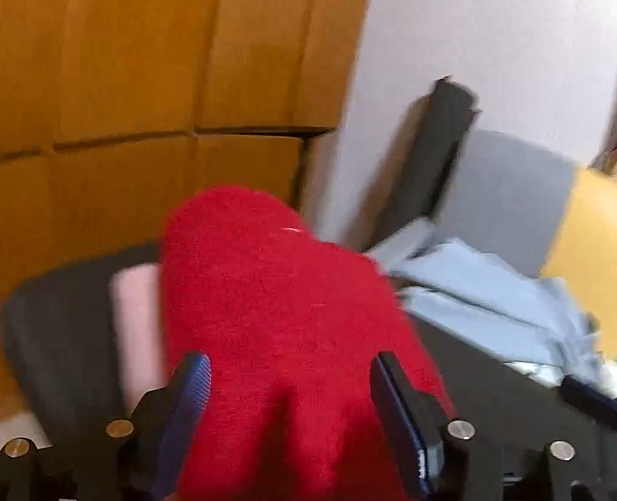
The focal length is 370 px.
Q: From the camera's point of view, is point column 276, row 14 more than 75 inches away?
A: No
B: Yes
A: A
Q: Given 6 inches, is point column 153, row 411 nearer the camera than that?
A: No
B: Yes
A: B
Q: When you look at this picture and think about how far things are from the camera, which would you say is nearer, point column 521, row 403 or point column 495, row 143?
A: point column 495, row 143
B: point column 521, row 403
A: B
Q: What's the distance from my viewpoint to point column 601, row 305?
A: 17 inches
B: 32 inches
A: B
